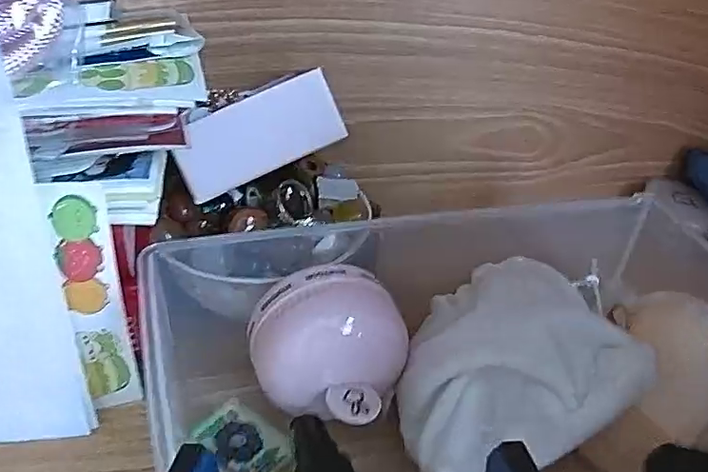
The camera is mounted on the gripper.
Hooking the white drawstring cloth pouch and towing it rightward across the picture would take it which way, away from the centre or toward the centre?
away from the centre
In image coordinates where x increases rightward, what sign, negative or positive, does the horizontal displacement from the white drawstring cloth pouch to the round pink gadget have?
negative
